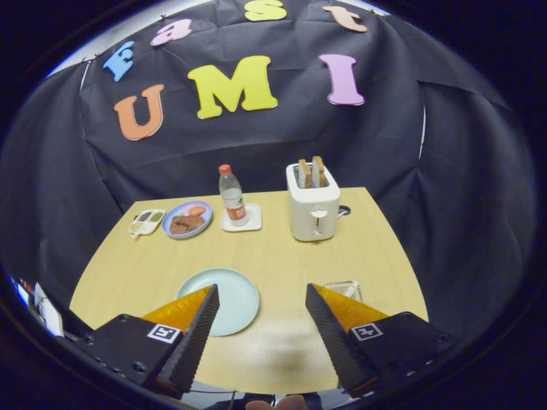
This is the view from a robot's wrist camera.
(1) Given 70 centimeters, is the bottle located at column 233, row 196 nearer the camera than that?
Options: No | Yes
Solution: Yes
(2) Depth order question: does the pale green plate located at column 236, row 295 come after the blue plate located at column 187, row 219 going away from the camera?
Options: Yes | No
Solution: No
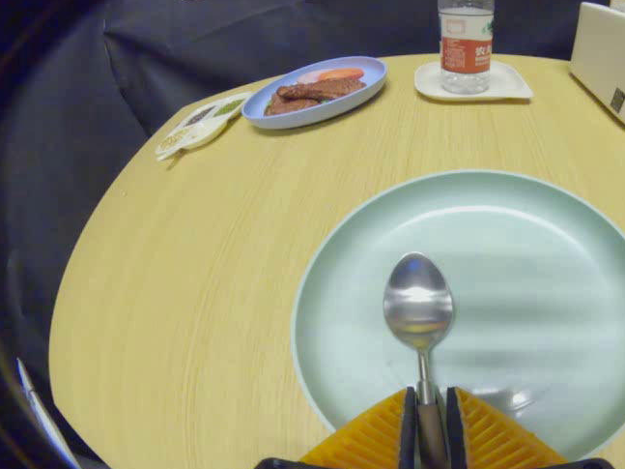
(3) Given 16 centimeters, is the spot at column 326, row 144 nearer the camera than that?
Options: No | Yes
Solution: No
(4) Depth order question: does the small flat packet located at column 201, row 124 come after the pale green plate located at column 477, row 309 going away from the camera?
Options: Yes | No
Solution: Yes
